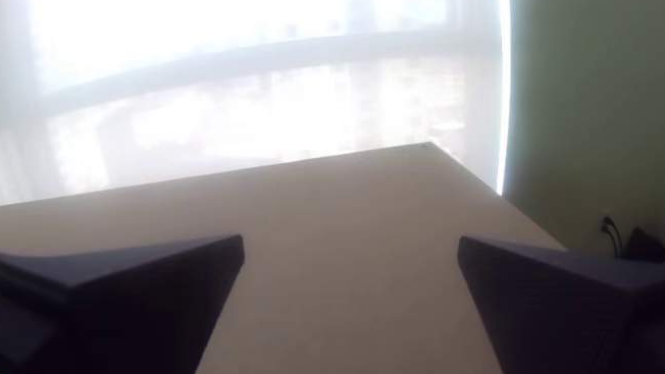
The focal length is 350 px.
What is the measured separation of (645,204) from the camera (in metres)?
1.041

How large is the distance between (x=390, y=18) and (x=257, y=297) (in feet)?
2.030

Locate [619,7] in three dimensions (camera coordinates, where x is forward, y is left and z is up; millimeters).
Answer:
(687, -869, 526)

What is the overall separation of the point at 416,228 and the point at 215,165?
55.7cm

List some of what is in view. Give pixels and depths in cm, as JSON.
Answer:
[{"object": "pale wall", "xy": [598, 54], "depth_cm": 74.7}]

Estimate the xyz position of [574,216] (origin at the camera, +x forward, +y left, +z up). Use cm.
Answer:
(98.6, -81.8, -12.0)

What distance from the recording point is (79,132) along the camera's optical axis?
699mm

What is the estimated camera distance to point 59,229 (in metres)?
0.407

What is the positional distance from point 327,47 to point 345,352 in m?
0.615

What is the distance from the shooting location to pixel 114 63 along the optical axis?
64.5 cm

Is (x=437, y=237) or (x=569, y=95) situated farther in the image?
(x=569, y=95)

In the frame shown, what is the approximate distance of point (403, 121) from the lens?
773 millimetres

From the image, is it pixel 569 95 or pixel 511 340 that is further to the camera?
pixel 569 95

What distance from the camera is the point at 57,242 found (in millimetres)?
375

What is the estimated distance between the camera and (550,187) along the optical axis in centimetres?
91.4

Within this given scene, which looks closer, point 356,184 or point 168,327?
point 168,327

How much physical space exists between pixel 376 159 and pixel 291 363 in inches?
14.48

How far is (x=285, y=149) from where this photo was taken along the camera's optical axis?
2.538 ft
